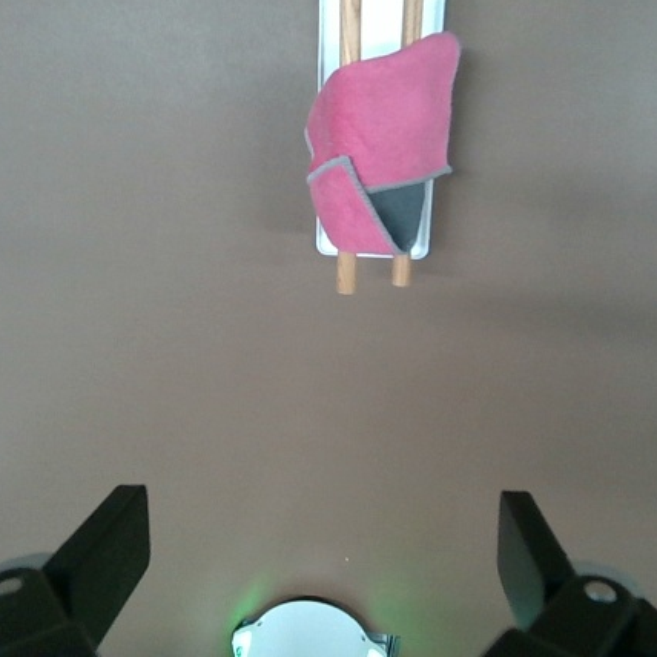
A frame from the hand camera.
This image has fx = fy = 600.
What horizontal-and-vertical displacement aligns the gripper with the cloth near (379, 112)? No need to be exact. Say it as you would aloud. One inch to the right, seven inches up.
Along the gripper's forward direction, how far do the fingertips have left to the cloth? No need to be exact. Say it as you would aloud. Ten inches.
